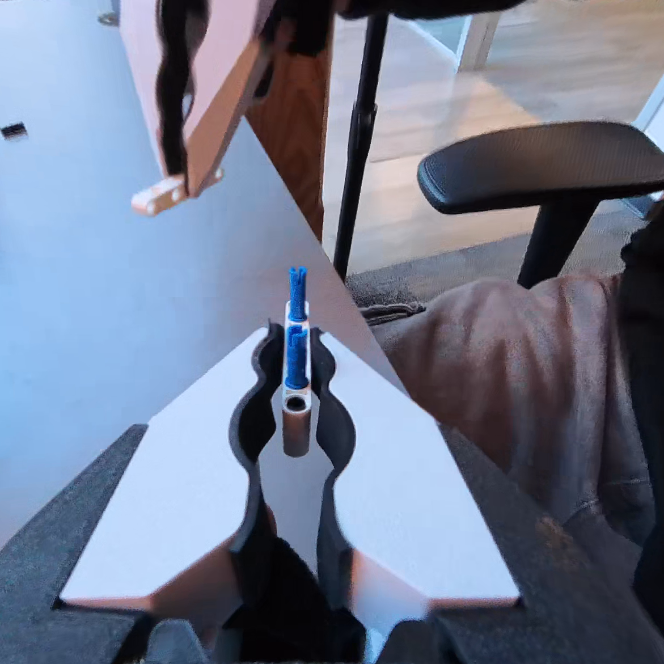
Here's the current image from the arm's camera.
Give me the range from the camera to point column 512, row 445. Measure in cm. about 35.3 cm
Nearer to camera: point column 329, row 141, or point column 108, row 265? point column 108, row 265
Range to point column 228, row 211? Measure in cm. about 28.5 cm
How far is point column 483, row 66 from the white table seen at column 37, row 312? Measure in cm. about 258.0 cm
